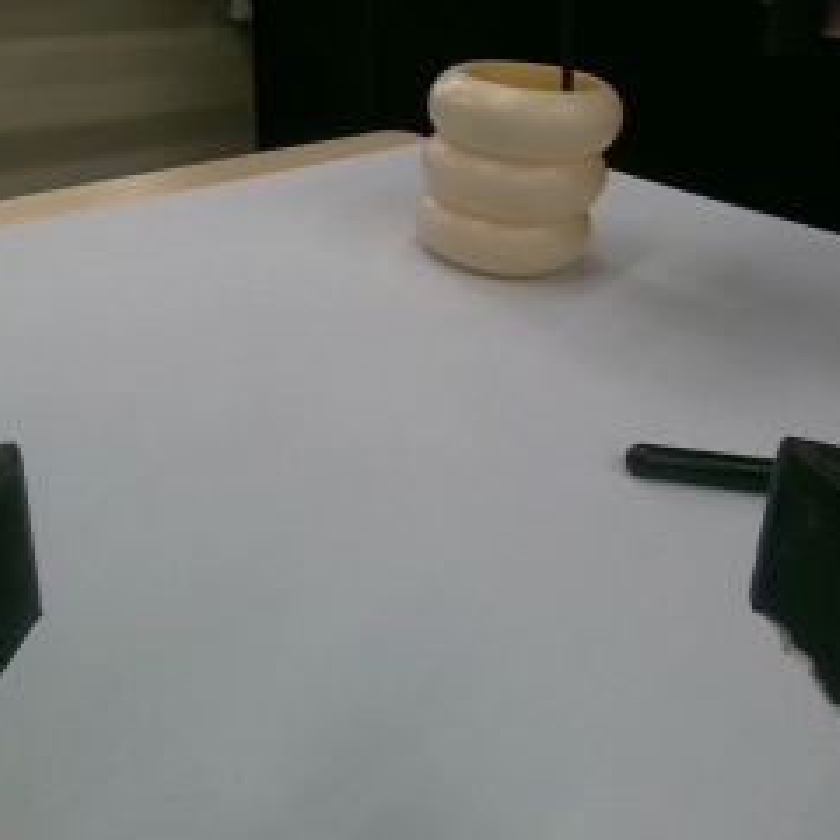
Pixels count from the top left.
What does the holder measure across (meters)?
About 0.098 m.

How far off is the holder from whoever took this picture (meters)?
About 0.390 m.

